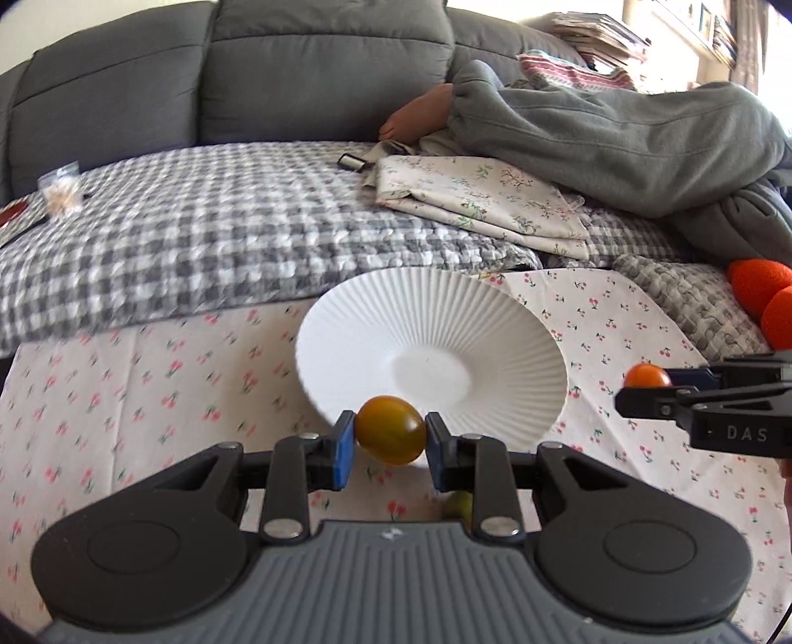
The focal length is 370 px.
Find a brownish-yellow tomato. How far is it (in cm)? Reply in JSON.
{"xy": [390, 431], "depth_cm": 13.8}
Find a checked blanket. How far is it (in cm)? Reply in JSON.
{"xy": [197, 233], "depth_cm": 34.9}
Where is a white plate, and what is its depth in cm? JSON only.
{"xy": [495, 317], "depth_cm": 33.7}
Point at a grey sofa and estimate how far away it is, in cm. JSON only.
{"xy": [296, 65], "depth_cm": 63.2}
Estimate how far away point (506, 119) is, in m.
0.506
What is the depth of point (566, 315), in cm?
39.4
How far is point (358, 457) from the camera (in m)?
0.247
